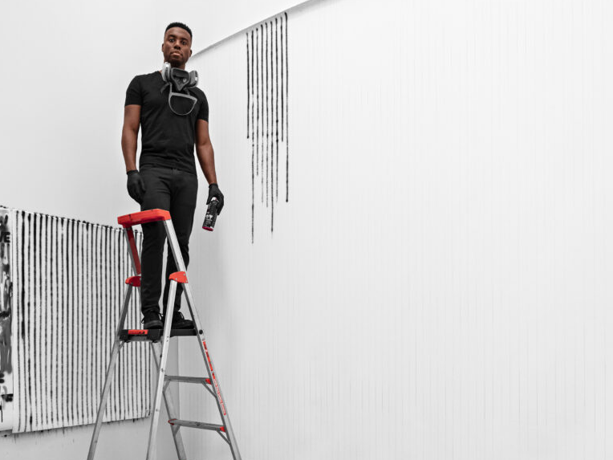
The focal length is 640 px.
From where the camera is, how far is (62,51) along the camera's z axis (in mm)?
3064

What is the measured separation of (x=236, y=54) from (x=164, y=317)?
1368 mm

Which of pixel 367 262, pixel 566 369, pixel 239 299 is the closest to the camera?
pixel 566 369

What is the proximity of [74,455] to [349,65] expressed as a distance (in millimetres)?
2189

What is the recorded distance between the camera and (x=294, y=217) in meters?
2.88

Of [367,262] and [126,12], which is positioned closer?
[367,262]

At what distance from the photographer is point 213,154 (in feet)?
10.2

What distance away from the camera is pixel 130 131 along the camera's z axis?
111 inches

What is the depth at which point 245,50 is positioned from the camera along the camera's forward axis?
315 centimetres

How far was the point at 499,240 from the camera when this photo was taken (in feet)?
7.39

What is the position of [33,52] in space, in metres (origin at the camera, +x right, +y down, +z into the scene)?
(-1.27, -0.82, 2.94)

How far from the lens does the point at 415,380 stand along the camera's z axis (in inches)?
95.6

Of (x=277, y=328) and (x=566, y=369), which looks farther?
(x=277, y=328)

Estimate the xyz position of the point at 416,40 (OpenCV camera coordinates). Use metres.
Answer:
(0.44, -0.75, 2.52)

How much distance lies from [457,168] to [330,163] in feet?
1.98

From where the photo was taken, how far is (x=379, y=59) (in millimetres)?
2627

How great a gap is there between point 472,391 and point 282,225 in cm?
112

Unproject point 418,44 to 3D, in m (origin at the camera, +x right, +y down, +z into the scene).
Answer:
(0.44, -0.73, 2.51)

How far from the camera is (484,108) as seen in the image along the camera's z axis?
7.62ft

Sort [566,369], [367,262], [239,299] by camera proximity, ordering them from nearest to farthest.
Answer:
[566,369] < [367,262] < [239,299]

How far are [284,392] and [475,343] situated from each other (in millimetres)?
959

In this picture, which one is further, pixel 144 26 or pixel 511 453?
pixel 144 26

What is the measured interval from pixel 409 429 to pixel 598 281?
0.89 metres
